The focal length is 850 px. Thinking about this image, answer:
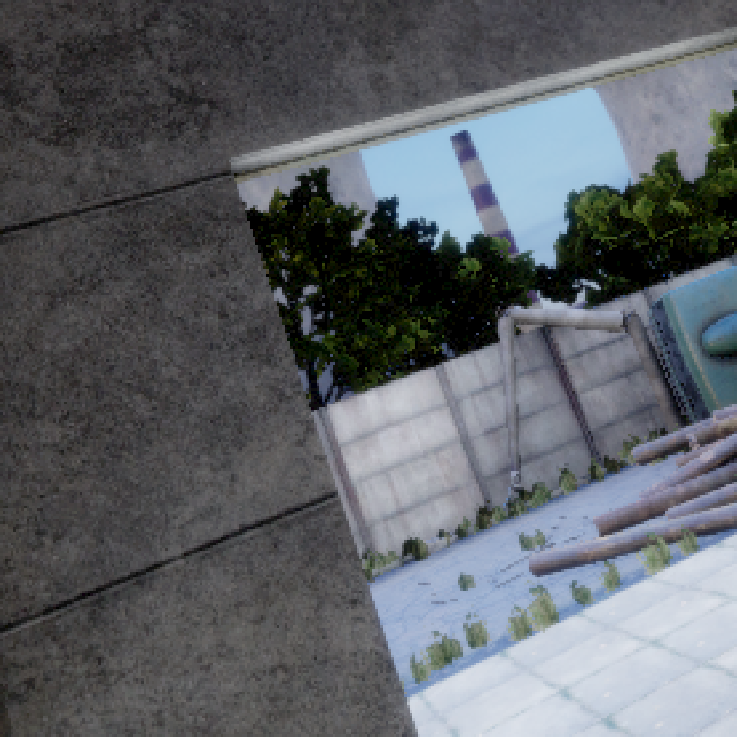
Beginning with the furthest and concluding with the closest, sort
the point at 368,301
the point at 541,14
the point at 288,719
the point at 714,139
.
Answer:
the point at 714,139
the point at 368,301
the point at 541,14
the point at 288,719

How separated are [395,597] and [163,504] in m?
13.4

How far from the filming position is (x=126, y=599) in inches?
128

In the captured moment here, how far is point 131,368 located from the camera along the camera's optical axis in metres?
3.33

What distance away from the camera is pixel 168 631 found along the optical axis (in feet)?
10.7

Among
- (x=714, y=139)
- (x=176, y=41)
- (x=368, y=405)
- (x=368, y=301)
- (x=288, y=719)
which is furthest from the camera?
(x=714, y=139)

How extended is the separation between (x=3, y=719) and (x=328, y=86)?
8.28 ft

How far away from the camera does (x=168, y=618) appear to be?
10.7 feet

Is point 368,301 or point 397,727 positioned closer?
point 397,727

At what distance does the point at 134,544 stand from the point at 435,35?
7.82ft

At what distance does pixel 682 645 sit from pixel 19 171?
719cm

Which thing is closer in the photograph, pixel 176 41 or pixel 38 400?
pixel 38 400

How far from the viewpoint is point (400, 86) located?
3.60m

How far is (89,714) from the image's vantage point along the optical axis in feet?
10.5

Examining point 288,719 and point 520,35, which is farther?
point 520,35

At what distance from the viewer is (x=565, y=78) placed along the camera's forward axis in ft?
12.5

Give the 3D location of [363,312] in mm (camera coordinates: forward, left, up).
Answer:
(22840, 78, 1611)

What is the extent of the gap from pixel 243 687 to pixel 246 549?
17.4 inches

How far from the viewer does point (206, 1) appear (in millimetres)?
3529

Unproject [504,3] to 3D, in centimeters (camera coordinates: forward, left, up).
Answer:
(372, -63, 171)

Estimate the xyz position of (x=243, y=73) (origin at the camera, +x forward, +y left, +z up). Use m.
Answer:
(3.51, 0.53, 1.26)

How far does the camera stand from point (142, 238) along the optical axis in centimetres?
338

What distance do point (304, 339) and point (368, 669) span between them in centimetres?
1907
